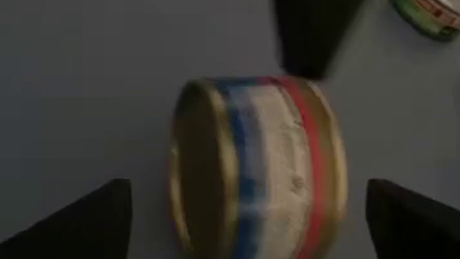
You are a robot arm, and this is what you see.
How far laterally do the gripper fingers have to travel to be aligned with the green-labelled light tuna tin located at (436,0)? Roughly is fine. 19 cm right.
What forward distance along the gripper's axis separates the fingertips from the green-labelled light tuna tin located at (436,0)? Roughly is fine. Around 30 cm.
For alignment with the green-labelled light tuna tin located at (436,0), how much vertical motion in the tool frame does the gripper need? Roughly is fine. 3 cm up.
